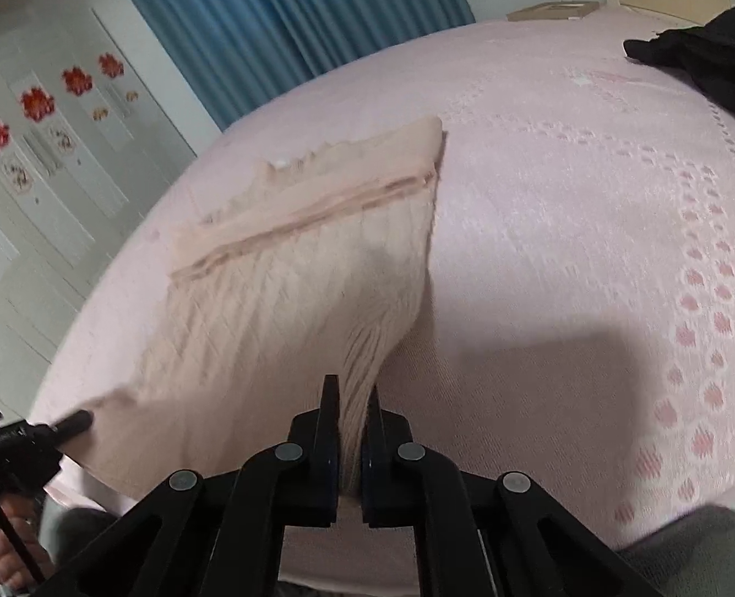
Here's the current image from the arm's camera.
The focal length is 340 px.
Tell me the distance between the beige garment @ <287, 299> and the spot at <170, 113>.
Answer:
105.9 inches
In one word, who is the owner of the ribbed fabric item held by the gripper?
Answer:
Unknown
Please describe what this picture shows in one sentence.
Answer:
A black gripper holds the edge of a beige ribbed garment lying on a pink patterned cover, with a blue curtain and a pale door decorated with red flowers in the background.
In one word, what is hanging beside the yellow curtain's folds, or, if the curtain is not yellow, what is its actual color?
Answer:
Blue
